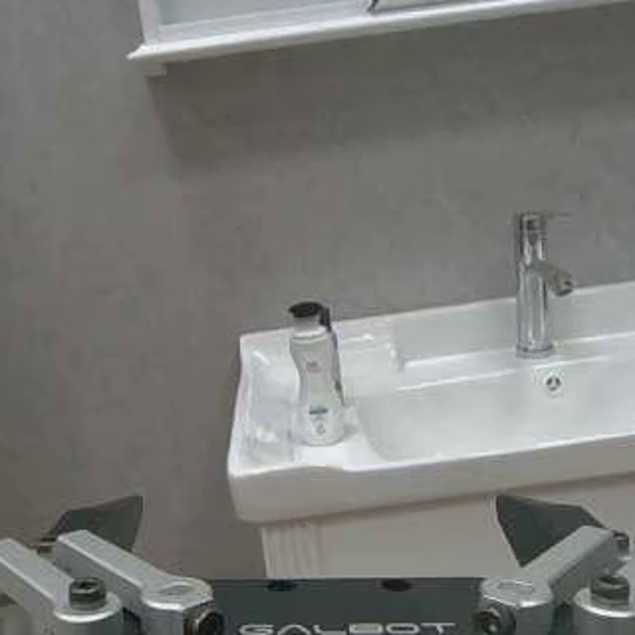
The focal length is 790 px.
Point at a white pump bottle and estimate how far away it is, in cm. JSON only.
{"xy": [318, 378], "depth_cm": 78.7}
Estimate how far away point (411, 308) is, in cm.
109.9
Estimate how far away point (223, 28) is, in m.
0.93
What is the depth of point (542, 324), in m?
1.03
